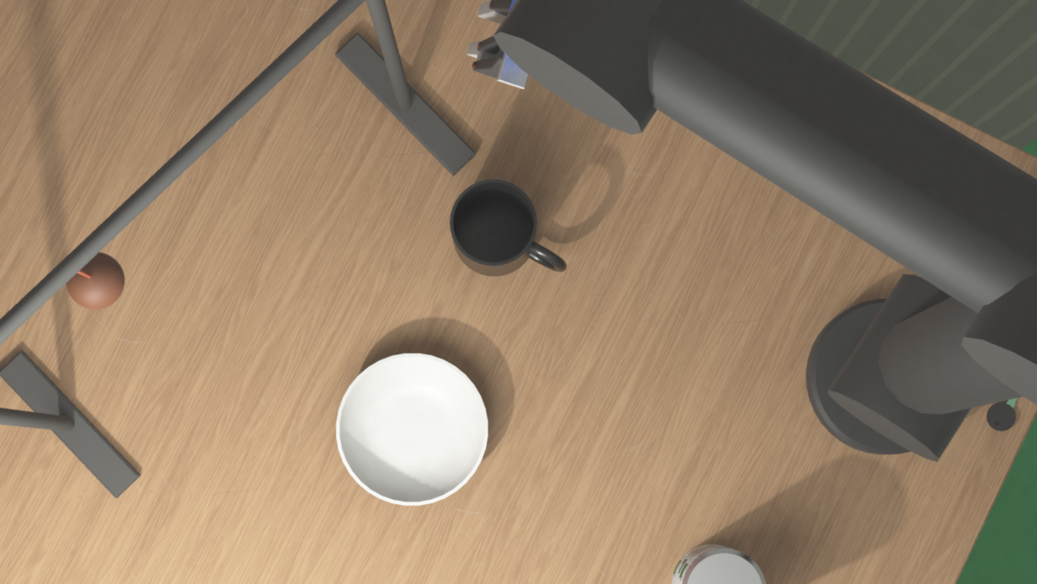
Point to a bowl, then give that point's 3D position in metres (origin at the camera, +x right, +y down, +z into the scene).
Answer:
(412, 429), at (-0.098, 0.127, 1.778)

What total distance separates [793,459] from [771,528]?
6.7 cm

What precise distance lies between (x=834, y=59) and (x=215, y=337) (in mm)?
829

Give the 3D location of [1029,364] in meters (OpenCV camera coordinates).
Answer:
(0.278, 0.039, 1.049)

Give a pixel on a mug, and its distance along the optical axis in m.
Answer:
(498, 230), 1.796 m

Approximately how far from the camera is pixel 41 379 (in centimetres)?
177.3

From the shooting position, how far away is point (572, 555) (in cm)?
177.1

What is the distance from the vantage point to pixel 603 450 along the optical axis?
178.1 centimetres

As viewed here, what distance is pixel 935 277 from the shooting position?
1102mm

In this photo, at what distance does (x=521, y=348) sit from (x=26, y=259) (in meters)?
0.470

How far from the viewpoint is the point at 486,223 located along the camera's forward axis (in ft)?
5.893

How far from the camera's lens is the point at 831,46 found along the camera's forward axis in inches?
101.45

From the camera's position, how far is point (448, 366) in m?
1.752

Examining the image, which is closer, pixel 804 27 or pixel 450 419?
pixel 450 419

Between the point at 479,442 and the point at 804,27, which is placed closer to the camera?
the point at 479,442

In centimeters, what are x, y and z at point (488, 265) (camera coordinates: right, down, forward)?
(-2.7, -2.3, 170.5)

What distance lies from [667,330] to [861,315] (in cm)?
17.8

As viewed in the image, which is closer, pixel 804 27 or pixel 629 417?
pixel 629 417

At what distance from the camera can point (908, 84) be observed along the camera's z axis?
101.29 inches
